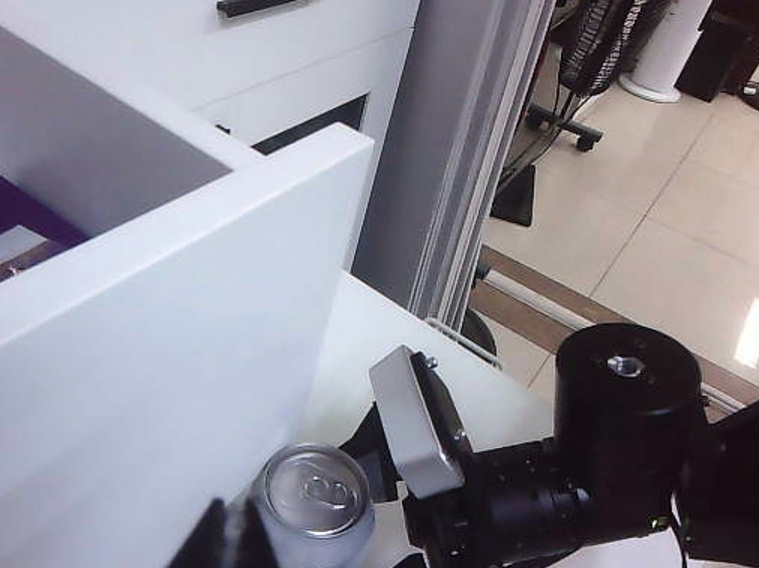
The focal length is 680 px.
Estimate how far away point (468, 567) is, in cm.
33.9
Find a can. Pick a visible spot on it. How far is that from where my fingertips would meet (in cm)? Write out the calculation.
Where the fingertips would meet: at (232, 523), depth: about 9.5 cm
Can: at (311, 492), depth: about 33.4 cm
Forward = object depth - fingertip depth = 33.4 - 9.5 = 23.9 cm
Right of the fingertips: about 1.5 cm
Down from the fingertips: about 8.1 cm
Distance = sqrt(forward^2 + right^2 + down^2) = sqrt(23.9^2 + 1.5^2 + 8.1^2) = 25.3 cm
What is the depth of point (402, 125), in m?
1.003
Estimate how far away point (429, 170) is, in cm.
102.0
